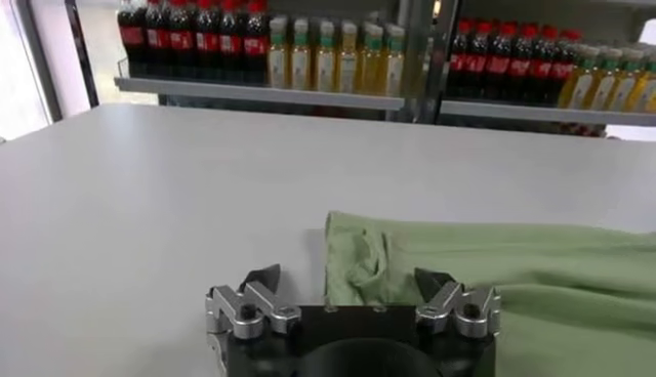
Looking at point (288,248) and point (631,170), the camera sits closer to point (288,248).
The 3D distance between point (631,170) and point (312,298) comes to 19.9 inches.
From the lens, point (2,166) is about 13.2 inches away.
Measured from the camera, the farther of point (253,108) and point (470,39) is point (253,108).
Looking at point (215,64) and point (312,298), the camera sits closer to point (312,298).
Measured point to point, point (2,166) and point (215,64) are 31.1 inches apart.
distance from point (253,108) to point (470,39) is roughly 31.3 inches
